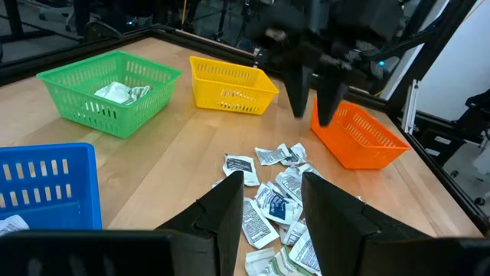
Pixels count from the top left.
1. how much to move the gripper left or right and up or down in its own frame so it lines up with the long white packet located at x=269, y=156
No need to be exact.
2 cm right, 9 cm down
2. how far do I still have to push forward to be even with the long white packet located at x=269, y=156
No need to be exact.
23 cm
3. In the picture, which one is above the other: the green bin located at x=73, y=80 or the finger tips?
the green bin located at x=73, y=80
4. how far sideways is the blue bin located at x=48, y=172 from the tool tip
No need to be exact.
17 cm left
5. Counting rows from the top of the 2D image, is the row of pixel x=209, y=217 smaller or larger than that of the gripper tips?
larger
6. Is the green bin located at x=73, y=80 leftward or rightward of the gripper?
left
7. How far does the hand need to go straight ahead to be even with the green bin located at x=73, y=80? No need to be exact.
23 cm
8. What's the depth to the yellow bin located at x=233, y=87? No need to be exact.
41 cm
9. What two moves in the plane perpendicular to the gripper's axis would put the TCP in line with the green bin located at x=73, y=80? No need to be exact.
24 cm left, 2 cm up
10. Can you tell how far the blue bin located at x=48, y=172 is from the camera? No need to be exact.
20 cm
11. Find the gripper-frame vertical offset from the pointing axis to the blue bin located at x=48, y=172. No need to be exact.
4 cm down
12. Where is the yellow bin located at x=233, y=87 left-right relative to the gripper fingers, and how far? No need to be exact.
3 cm left
